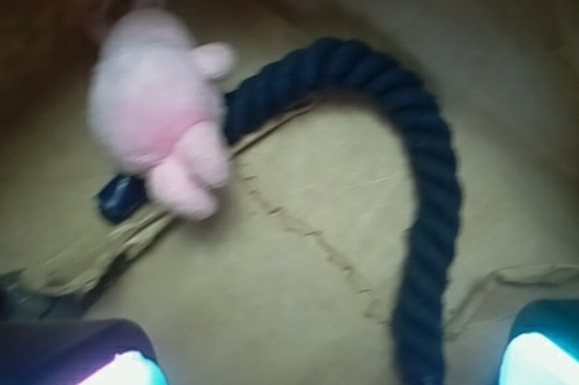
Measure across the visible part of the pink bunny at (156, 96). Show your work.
Real size ≈ 4.0 cm
Endpoints: (91, 94), (222, 100)
Size in pixels = √((222 − 91)² + (100 − 94)²) = 131 px
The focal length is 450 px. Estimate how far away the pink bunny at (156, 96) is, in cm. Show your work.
Depth = focal length × real size ÷ size in pixels = 450 × 4.0 ÷ 131 = 13.7 cm
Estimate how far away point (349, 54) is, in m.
0.16
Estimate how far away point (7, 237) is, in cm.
16.8
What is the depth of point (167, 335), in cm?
16.2
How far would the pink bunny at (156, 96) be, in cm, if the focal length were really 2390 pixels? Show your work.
Depth = focal length × real size ÷ size in pixels = 2390 × 4.0 ÷ 131 = 73.0 cm
